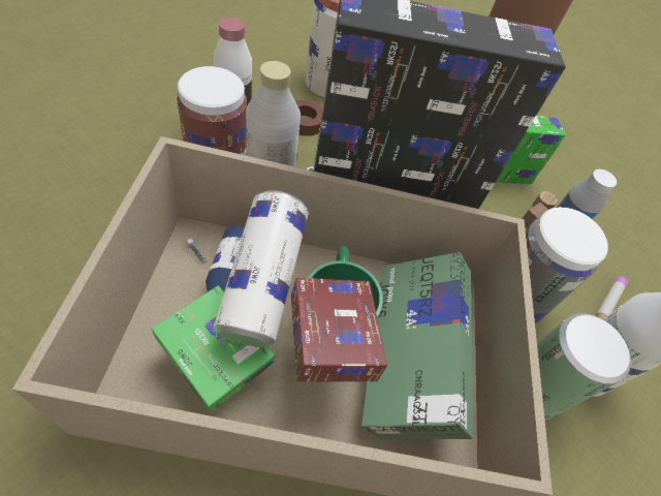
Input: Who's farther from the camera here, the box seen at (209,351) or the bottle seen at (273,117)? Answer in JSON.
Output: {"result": "bottle"}
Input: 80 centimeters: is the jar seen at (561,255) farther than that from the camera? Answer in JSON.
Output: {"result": false}
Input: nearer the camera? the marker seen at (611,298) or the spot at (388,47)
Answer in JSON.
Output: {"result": "spot at (388,47)"}
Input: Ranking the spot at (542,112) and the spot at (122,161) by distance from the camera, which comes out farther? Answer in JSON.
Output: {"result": "spot at (542,112)"}
